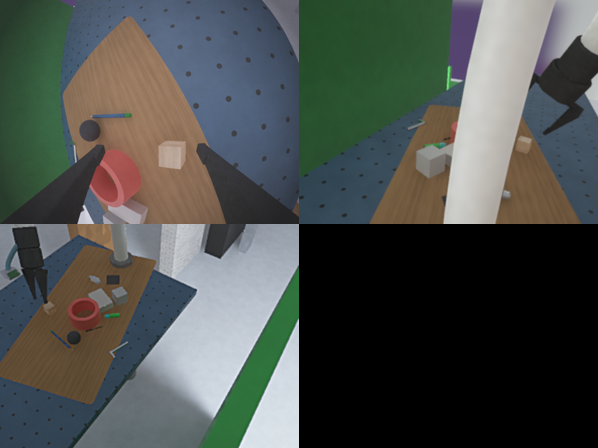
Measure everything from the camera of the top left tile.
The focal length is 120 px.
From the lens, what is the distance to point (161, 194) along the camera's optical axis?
170mm

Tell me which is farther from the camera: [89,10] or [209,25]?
[89,10]

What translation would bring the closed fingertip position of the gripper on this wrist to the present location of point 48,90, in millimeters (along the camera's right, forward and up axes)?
(-547, 396, 151)

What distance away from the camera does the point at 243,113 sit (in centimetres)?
11.8

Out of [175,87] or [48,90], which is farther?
[48,90]

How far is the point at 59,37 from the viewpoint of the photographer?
1.799ft

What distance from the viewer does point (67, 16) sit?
582 mm

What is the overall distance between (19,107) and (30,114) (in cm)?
6.7

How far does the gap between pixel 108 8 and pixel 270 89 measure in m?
0.392

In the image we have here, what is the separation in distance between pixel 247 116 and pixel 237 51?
0.084m

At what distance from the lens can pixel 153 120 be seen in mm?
175

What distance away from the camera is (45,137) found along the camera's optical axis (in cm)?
44.6

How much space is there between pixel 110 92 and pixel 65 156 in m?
0.562

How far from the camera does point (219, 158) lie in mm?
74

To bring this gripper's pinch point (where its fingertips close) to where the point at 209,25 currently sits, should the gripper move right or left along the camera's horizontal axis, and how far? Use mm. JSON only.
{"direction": "right", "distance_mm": 86}

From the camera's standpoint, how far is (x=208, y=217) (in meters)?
0.130

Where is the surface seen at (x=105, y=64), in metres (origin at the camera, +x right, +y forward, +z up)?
(-0.090, 0.224, 0.096)

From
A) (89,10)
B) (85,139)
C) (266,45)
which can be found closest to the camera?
(266,45)

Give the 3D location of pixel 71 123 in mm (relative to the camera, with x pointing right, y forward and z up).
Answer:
(-215, 292, -32)

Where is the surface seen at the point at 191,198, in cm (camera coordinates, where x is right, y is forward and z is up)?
(6.4, 14.6, -13.3)

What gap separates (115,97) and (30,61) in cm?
65.1

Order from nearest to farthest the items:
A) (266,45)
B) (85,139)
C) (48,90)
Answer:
(266,45) → (85,139) → (48,90)

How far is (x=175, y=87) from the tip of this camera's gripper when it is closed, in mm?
94

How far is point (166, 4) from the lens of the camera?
0.160 meters

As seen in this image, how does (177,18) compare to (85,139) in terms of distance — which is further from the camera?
(85,139)
